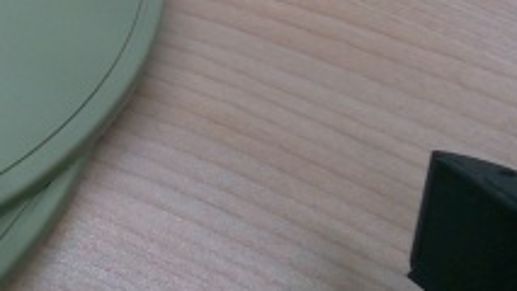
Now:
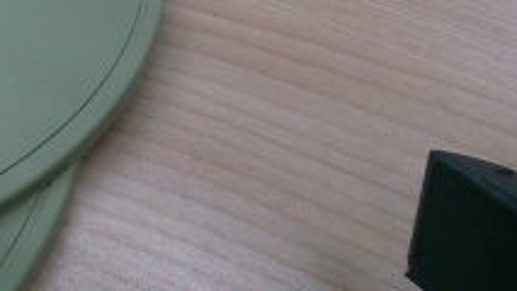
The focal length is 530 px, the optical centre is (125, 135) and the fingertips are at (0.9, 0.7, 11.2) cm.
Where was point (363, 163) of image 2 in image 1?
[377, 134]
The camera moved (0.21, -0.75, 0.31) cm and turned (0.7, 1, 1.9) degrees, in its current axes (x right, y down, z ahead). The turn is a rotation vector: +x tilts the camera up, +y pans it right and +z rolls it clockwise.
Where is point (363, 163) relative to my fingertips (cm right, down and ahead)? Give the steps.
In image 1: (377, 134)
Lens distortion: small
With the camera's turn undone = (377, 134) rotated by (-0.7, -1, -1.9) degrees = (366, 132)
Disparity in y = 132 - 163 = -31 px
Pixels from centre = 132 - 135 = -3 px
Depth = (focal length * move down - pixels from centre * move ahead) / disparity = (530 * (-0.75) - (-3) * 0.31) / (-31) = (-397.5 - (-0.93)) / (-31) = -396.57 / (-31) = 12.8 cm
Right of the camera = (x - centre x) * depth / focal length = (363 - 125) * 12.8 / 530 = 5.7 cm
Down from the camera = (y - centre y) * depth / focal length = (163 - 135) * 12.8 / 530 = 0.7 cm
From the fingertips = (right, down, depth) - fingertips = (5.7, 0.7, 12.8) - (0.9, 0.7, 11.2) = (4.8, 0.0, 1.6) cm
Would the fingertips close on that exact spot? maybe
